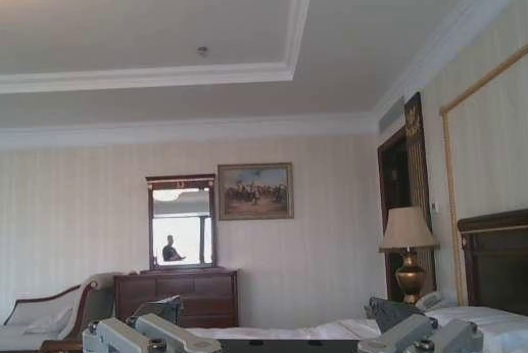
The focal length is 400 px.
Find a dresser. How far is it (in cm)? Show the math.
Pixel: (207, 291)
Edge pixels: (115, 297), (237, 297)
Size in the image = 237 - 115 = 122 px
Real size ≈ 113.5 cm
Distance = focal length × real size / size in the image = 400 × 113.5 / 122 = 372.1 cm
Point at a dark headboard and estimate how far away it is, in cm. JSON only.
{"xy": [525, 256], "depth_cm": 193.6}
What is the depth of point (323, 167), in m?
4.32
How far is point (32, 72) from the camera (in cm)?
328.3
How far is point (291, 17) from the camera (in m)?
2.71
